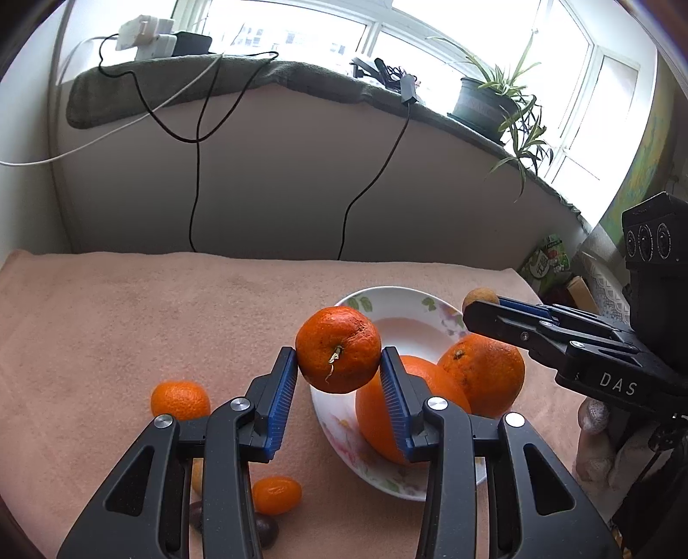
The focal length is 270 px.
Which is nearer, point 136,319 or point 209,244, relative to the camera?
point 136,319

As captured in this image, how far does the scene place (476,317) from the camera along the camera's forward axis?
0.439 feet

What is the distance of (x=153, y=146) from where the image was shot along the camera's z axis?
9.62 inches

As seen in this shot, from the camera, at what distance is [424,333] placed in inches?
9.13

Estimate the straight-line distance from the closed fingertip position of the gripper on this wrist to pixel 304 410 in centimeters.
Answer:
6.6

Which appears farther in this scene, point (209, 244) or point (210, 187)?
point (209, 244)

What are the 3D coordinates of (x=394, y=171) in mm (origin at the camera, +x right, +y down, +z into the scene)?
(89, -179, 384)

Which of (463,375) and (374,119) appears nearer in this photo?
(463,375)

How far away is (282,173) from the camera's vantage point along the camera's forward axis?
1.095 ft

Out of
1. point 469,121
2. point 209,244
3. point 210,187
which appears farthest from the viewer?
point 469,121

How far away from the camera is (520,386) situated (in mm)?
148

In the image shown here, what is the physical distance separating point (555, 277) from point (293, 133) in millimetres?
842

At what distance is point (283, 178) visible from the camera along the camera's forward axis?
340mm

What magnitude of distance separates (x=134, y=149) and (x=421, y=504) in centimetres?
47.6

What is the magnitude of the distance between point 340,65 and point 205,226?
85.9cm

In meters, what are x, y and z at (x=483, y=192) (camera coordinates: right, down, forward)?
(0.302, -0.192, 0.465)

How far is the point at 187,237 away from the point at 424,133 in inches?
15.71

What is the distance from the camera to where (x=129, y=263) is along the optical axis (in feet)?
0.646

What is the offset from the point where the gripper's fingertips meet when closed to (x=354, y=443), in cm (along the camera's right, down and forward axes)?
(1.0, 5.8, 0.5)

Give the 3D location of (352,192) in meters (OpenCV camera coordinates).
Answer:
(0.021, -0.143, 0.388)

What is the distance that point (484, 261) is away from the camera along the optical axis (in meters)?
0.641

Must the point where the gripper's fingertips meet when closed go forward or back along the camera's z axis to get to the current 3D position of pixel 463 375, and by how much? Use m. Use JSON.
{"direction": "forward", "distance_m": 0.028}

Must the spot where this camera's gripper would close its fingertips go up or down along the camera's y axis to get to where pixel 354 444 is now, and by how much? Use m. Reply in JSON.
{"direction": "down", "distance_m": 0.059}

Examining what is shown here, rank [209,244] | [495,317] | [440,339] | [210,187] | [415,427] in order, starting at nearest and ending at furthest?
1. [415,427]
2. [495,317]
3. [440,339]
4. [210,187]
5. [209,244]

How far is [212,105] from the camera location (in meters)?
0.238

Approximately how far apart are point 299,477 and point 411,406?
108mm

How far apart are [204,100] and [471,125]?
48.0cm
